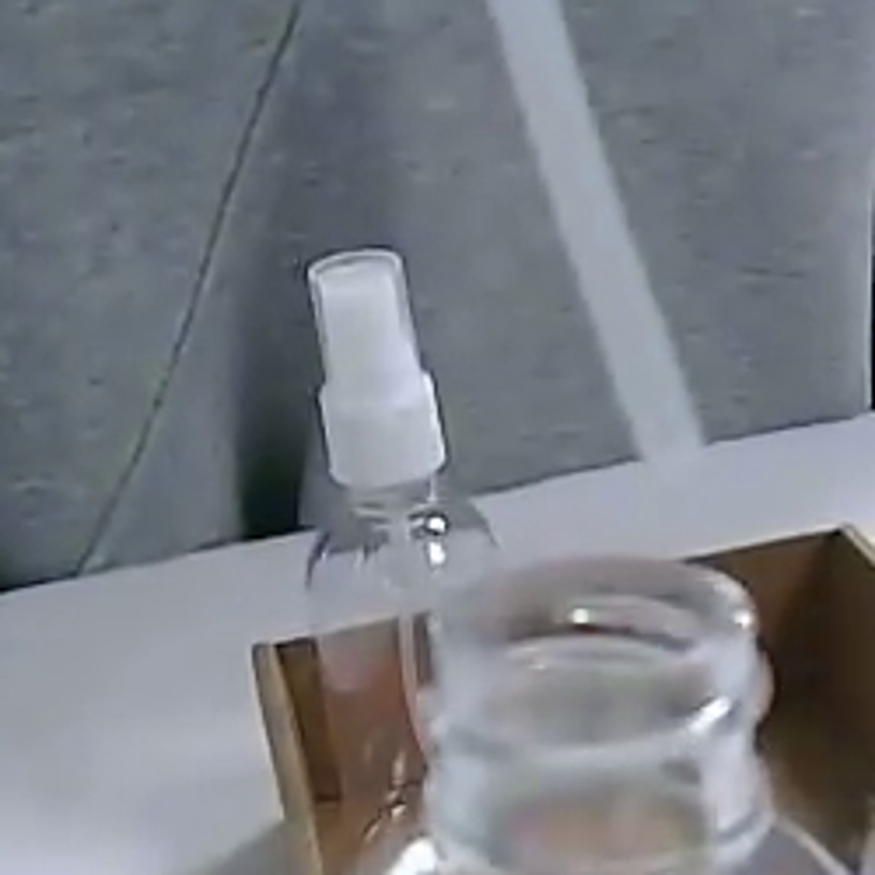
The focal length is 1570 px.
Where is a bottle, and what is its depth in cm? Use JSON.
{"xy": [400, 533], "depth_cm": 33.4}
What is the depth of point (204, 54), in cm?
44.4
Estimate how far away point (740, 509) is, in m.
0.505
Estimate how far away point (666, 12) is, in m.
0.472
